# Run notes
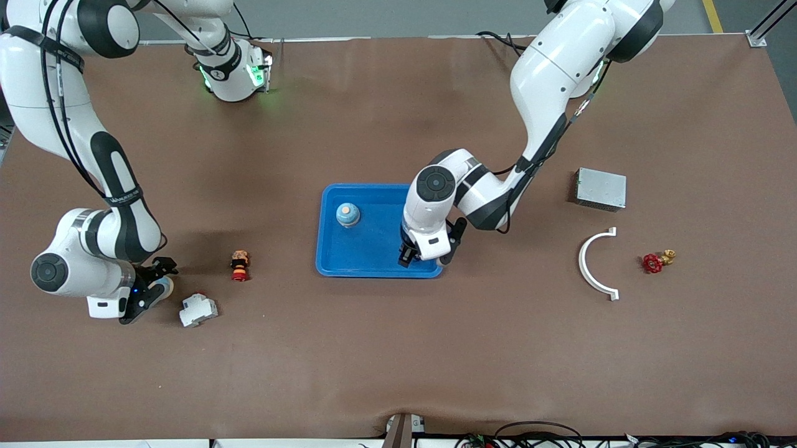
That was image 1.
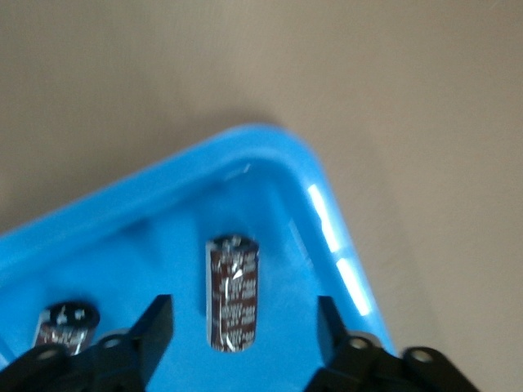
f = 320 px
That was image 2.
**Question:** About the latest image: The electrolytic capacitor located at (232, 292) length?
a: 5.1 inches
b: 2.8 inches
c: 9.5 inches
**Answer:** b

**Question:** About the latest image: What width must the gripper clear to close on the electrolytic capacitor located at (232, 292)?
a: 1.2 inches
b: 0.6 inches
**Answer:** a

